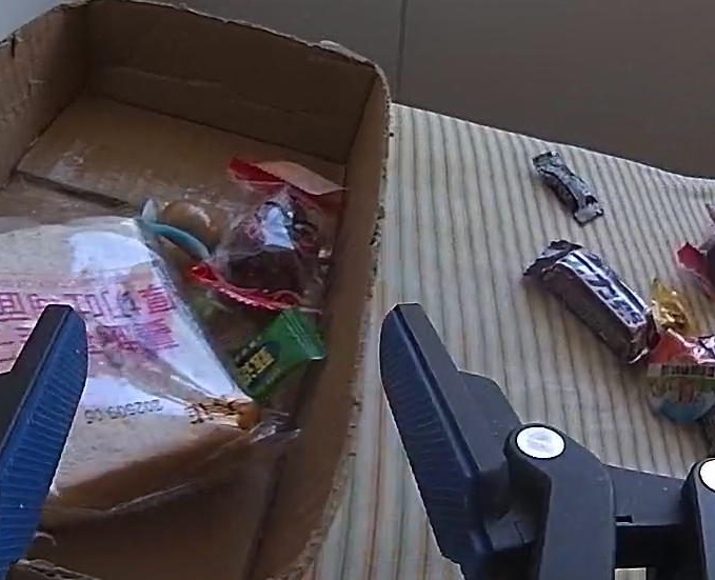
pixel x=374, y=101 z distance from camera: 30 cm.
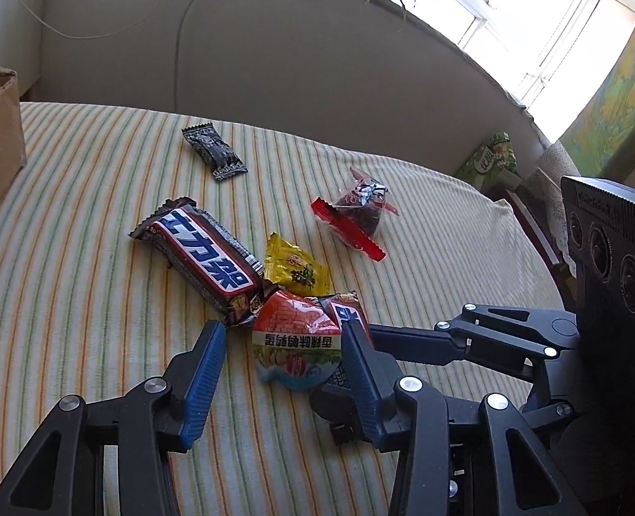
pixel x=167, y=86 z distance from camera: 45 cm.
